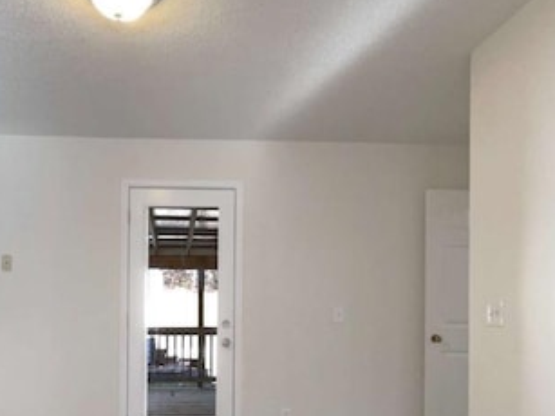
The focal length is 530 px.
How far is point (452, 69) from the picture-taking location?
121 inches

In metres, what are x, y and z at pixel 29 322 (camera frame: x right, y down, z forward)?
(-1.82, 0.84, 3.55)

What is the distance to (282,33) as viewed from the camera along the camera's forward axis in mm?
2560

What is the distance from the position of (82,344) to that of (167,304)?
2.28 ft

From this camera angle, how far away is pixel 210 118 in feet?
11.8

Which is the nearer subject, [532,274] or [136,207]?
[532,274]

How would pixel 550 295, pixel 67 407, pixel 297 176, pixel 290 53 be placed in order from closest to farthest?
1. pixel 550 295
2. pixel 290 53
3. pixel 67 407
4. pixel 297 176

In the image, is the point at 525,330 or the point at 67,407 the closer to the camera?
the point at 525,330

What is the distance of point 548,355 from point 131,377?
2.65 meters

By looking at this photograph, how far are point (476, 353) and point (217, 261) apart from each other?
1.92 meters

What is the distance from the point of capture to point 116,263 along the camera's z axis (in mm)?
3746

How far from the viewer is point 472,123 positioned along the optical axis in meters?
2.91

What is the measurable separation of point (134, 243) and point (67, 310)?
2.30 ft

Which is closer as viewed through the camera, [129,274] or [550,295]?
[550,295]

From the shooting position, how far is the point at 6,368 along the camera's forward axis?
3.47 metres

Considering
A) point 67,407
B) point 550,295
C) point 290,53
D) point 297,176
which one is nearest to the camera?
point 550,295

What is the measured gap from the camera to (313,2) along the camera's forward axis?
2331 millimetres

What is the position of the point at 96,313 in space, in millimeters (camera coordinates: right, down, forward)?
(-1344, 782, 3661)

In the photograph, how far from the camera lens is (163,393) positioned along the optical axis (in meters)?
3.71

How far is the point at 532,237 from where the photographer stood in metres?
2.41

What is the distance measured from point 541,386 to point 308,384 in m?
1.95

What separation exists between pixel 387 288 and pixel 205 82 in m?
2.14

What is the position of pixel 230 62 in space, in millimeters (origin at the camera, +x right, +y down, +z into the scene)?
(-265, -728, 2807)
